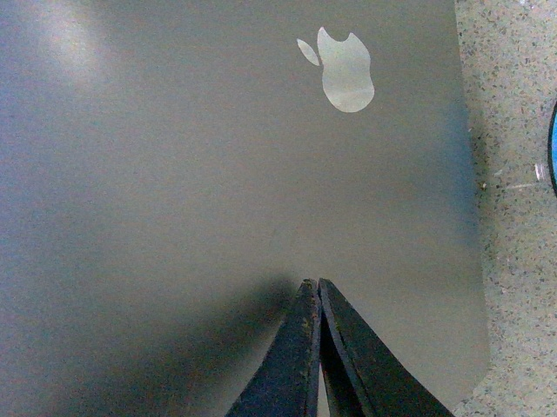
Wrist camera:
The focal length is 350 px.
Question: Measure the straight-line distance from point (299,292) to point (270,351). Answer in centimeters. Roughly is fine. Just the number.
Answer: 2

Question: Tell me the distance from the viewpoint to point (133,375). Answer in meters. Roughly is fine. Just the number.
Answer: 0.08

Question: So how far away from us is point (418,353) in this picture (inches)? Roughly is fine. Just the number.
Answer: 6

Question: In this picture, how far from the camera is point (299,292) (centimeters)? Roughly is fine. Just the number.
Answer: 8

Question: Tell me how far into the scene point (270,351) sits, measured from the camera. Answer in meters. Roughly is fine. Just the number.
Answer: 0.07

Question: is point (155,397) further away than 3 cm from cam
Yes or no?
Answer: yes

